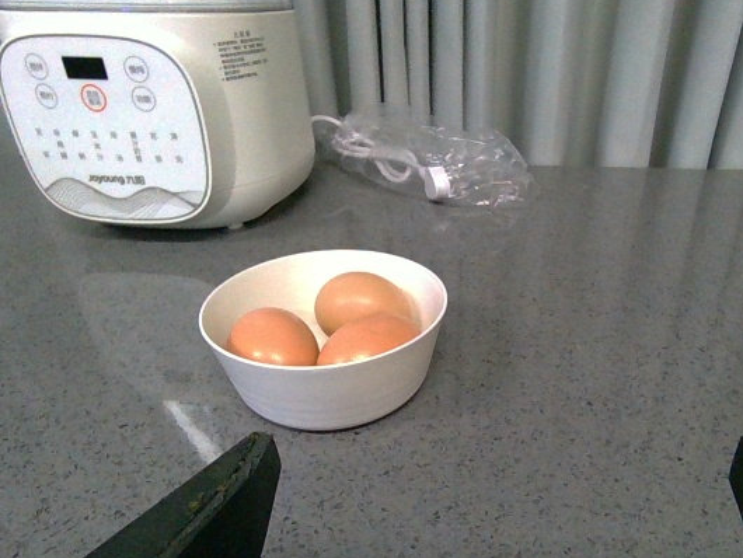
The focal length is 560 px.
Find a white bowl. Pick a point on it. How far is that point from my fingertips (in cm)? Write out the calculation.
Where the fingertips would meet: pixel (493, 450), depth ≈ 10.0 cm
White bowl: pixel (328, 396), depth ≈ 23.8 cm
Forward = object depth - fingertip depth = 23.8 - 10.0 = 13.8 cm
Right of the fingertips ≈ -5.9 cm
Down from the fingertips ≈ 0.8 cm
Straight-line distance = √(forward² + right² + down²) = √(13.8² + (-5.9)² + 0.8²) = 15.0 cm
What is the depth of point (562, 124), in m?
0.673
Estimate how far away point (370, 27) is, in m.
0.607
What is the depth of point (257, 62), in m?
0.424
